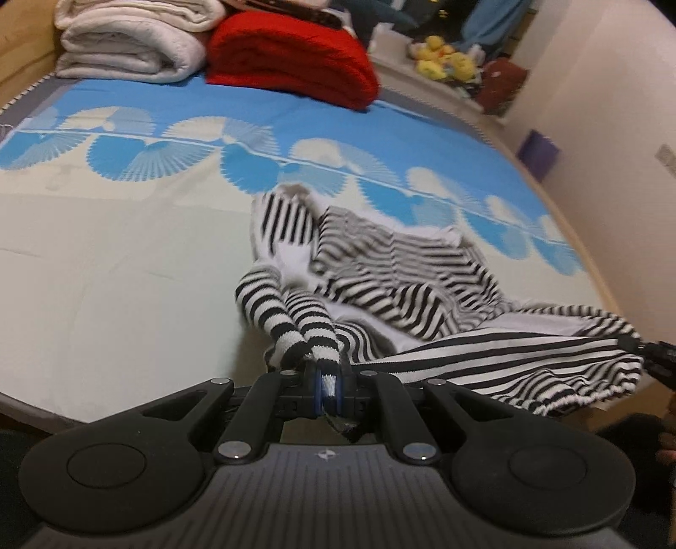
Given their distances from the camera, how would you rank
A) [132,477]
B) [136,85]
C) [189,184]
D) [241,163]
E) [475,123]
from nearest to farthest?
[132,477]
[189,184]
[241,163]
[136,85]
[475,123]

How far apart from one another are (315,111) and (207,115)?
1.124 feet

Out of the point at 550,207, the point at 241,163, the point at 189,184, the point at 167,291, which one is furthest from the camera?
the point at 550,207

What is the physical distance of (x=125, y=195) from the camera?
414 mm

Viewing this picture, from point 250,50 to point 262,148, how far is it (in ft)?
1.328

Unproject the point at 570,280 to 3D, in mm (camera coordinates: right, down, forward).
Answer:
(768, -5, 791)

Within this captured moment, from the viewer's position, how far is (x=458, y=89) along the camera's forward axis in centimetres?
139.4

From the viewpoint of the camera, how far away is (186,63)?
2.160ft

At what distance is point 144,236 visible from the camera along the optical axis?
384 mm

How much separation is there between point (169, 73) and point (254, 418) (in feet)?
3.206

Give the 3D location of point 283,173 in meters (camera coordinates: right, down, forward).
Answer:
(-0.094, -0.212, 0.585)

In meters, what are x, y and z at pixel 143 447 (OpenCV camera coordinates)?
(-0.041, 0.036, 0.053)

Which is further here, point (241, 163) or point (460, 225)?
point (460, 225)

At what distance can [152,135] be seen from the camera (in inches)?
20.80

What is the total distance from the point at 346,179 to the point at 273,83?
48.0cm

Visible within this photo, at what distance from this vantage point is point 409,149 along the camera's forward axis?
2.930 ft

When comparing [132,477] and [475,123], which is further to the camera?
[475,123]

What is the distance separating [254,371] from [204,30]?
960mm

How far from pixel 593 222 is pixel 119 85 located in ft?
6.654

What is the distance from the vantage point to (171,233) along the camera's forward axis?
40.5 cm

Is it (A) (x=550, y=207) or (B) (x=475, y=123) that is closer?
(A) (x=550, y=207)

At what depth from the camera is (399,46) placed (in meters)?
1.723

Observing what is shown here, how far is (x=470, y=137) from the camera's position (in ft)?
4.242
